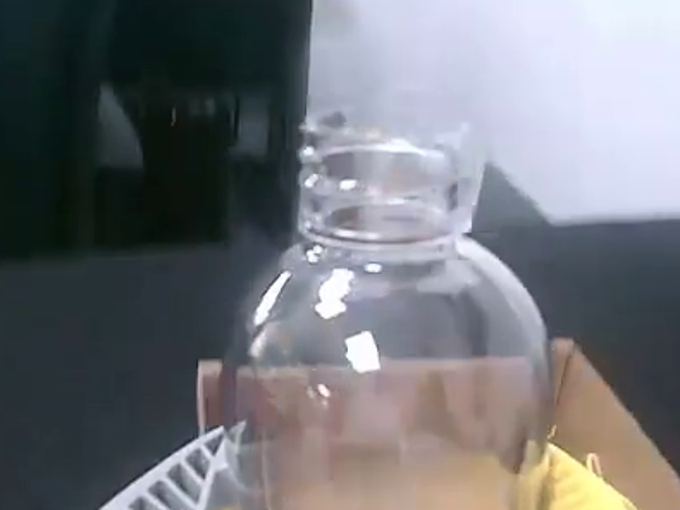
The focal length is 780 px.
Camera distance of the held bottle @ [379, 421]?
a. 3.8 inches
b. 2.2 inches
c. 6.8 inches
a
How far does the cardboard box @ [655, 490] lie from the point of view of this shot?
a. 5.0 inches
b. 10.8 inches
b
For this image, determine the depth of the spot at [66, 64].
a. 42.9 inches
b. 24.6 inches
b
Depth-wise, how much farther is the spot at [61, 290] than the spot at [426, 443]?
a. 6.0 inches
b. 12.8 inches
b
